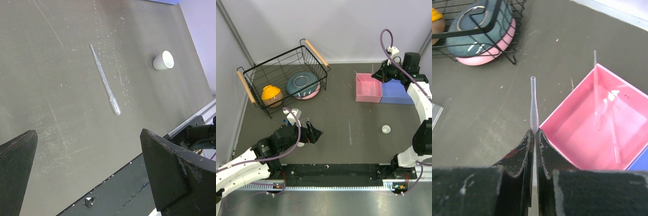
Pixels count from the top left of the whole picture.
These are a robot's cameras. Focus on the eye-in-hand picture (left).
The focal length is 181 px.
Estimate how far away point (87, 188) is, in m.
0.314
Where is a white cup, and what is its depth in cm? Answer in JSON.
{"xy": [163, 60], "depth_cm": 44.3}
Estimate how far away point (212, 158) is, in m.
0.554
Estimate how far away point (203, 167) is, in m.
0.072
